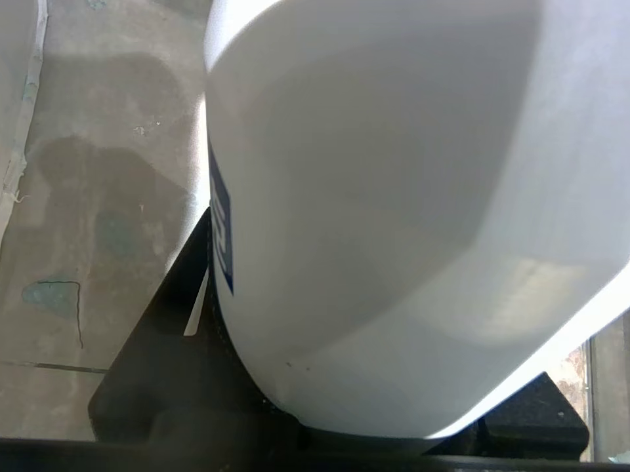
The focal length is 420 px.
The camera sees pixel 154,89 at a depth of 289 millimeters.
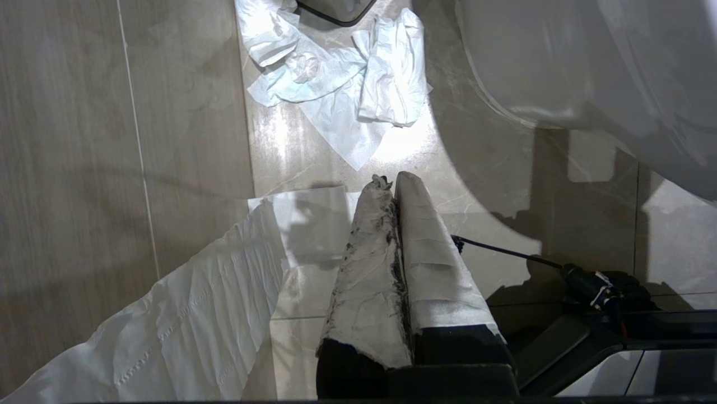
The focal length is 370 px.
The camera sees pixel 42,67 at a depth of 213 millimeters.
